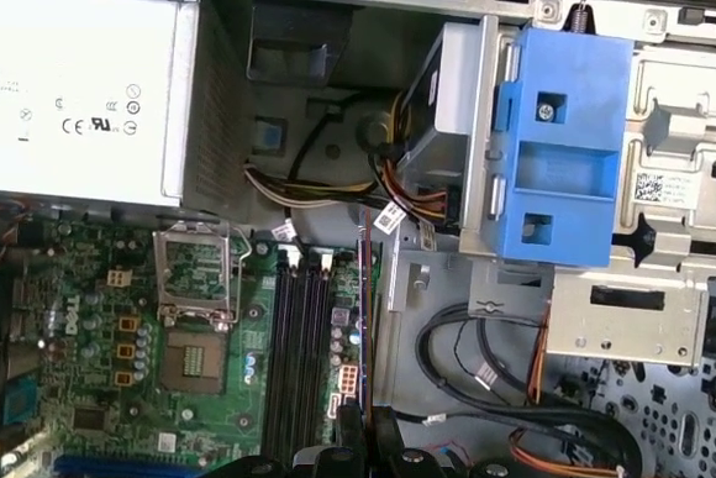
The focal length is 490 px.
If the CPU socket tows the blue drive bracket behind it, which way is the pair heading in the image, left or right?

left

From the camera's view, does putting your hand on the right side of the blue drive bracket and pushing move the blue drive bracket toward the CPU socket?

yes

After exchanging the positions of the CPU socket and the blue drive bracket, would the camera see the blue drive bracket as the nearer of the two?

no

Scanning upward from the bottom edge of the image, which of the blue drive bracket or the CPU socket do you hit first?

the CPU socket

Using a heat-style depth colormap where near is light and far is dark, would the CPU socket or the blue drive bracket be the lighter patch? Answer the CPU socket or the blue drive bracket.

the blue drive bracket

